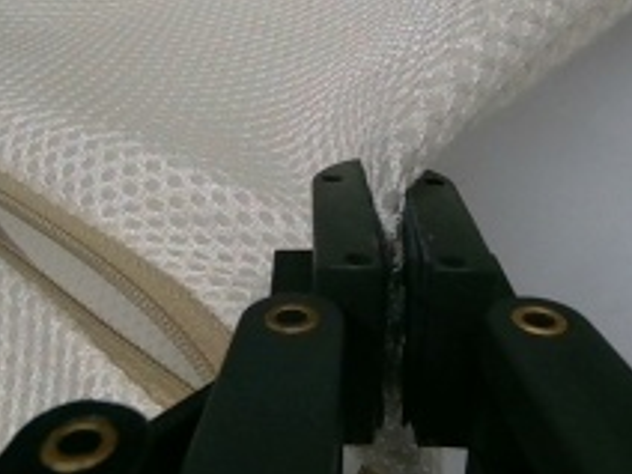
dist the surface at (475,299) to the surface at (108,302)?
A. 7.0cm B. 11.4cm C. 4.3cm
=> A.
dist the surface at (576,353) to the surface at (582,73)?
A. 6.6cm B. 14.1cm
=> B.
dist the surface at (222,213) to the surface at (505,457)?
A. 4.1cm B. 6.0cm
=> B.
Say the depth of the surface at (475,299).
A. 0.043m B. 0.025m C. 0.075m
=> C.
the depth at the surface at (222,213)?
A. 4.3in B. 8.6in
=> A.
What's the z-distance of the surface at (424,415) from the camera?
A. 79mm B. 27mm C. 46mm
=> A.
